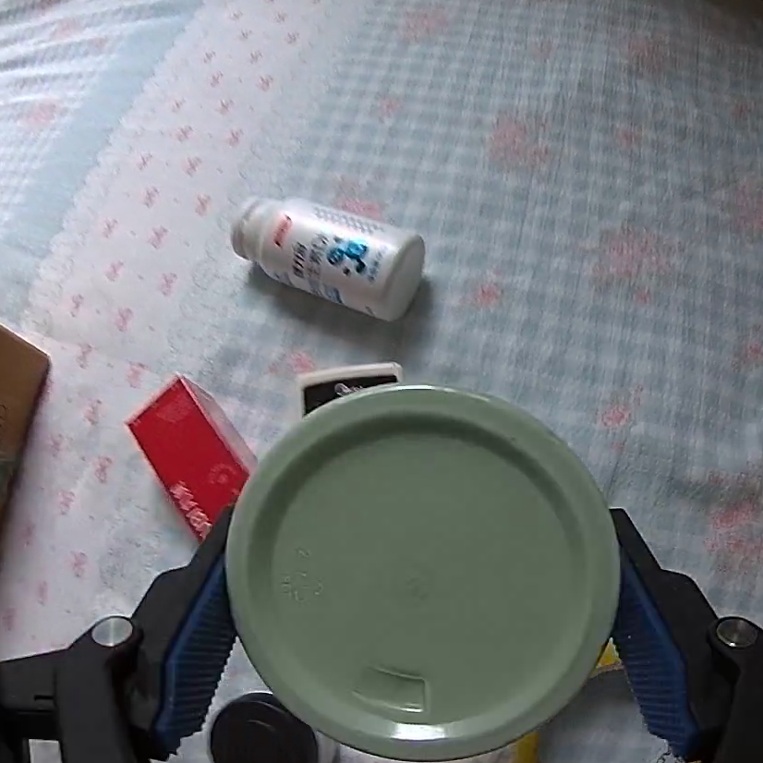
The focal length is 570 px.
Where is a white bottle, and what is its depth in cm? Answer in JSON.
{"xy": [351, 260], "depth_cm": 30.1}
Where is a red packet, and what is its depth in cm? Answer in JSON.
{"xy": [191, 443], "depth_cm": 27.3}
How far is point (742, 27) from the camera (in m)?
0.428
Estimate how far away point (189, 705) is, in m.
0.073
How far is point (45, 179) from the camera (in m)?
0.406
